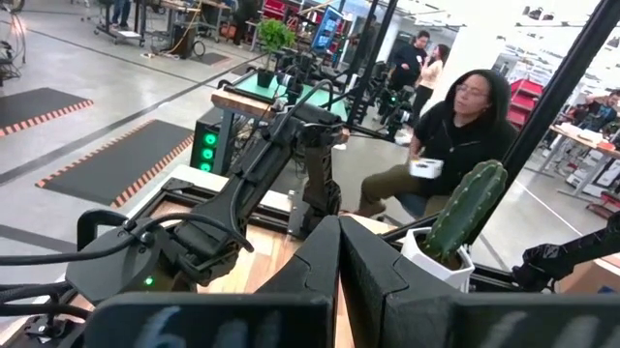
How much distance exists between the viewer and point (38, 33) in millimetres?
4229

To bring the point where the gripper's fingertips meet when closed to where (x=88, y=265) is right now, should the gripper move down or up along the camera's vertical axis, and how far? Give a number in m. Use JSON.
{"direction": "down", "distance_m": 0.055}

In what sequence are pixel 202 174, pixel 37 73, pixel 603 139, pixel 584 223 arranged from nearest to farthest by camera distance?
1. pixel 202 174
2. pixel 37 73
3. pixel 584 223
4. pixel 603 139

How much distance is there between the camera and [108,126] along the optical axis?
280.4 cm

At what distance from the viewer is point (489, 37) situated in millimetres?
4440

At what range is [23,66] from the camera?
336.3 centimetres

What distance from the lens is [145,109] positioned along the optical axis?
3329mm

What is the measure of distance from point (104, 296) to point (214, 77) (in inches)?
206.82

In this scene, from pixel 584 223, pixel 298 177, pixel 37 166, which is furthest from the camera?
pixel 584 223

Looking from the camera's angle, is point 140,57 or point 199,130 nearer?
point 199,130

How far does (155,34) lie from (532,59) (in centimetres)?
610.2

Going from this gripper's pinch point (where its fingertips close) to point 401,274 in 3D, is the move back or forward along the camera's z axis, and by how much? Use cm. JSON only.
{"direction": "back", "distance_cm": 4.4}

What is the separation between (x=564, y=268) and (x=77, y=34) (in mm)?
6312

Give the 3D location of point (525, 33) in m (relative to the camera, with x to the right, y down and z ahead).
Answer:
(3.273, -2.200, 4.751)

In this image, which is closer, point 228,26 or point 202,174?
point 202,174

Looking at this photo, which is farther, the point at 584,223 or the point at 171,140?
the point at 584,223

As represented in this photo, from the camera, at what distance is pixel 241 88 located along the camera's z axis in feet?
6.432

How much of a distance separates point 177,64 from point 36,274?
4.447 meters

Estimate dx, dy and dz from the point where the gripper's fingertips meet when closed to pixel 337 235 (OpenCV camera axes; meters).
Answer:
(-0.003, -0.003, -0.022)

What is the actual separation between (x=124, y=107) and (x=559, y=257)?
12.003ft

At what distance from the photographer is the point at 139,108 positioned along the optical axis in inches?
130.07

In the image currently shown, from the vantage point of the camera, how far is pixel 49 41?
4298 mm

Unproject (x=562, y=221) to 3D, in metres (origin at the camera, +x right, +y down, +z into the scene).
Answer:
(3.309, 0.600, 4.098)

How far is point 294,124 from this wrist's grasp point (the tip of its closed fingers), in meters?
0.336

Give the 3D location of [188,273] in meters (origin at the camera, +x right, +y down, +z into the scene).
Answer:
(-0.132, 0.103, 0.332)

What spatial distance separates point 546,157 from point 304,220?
21.999 feet

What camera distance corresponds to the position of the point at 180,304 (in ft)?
0.115
